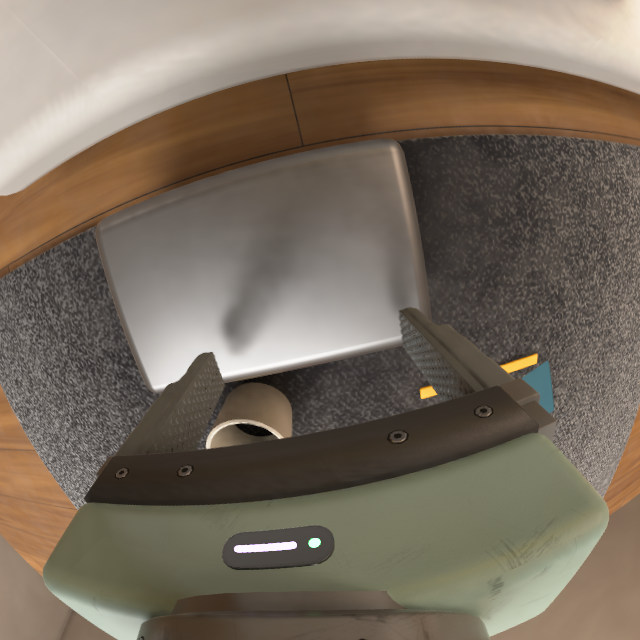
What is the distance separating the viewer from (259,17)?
4.54 inches

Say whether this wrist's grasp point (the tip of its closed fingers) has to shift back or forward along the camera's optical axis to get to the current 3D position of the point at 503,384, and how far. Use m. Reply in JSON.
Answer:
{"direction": "back", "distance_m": 0.099}

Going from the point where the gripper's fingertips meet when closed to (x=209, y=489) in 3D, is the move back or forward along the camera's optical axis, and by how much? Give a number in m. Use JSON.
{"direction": "back", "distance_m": 0.125}

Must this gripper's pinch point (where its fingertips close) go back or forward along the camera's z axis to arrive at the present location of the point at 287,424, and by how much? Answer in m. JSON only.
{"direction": "forward", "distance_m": 0.073}

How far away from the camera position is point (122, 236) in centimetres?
18.0

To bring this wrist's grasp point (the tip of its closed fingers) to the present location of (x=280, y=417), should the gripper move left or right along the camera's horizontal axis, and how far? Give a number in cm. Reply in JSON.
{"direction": "left", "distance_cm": 2.5}

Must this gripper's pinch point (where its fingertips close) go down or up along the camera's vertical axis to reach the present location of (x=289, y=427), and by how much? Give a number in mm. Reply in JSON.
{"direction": "down", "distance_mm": 73}

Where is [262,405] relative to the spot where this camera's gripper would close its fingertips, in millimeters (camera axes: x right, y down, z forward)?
(-40, 52, 68)

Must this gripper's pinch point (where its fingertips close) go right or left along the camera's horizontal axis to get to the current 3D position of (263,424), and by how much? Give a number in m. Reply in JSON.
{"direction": "left", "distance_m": 0.035}

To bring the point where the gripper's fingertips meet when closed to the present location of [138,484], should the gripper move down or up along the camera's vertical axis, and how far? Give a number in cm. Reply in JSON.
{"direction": "down", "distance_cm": 2.3}

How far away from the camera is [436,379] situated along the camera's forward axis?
0.128 meters

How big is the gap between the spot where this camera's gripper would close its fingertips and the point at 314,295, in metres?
0.035

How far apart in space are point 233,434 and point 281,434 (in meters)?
0.081

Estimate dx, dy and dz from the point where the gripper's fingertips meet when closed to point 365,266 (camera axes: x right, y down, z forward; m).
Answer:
(0.035, -0.050, 0.008)

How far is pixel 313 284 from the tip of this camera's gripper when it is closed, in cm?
4.0

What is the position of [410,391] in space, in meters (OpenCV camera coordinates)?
(0.087, 0.069, 0.296)

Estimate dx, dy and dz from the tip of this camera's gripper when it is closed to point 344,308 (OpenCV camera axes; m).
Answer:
(0.022, -0.025, 0.015)

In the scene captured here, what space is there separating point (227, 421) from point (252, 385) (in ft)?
0.189

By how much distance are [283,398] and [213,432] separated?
76 millimetres

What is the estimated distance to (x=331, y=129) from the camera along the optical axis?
0.236 m
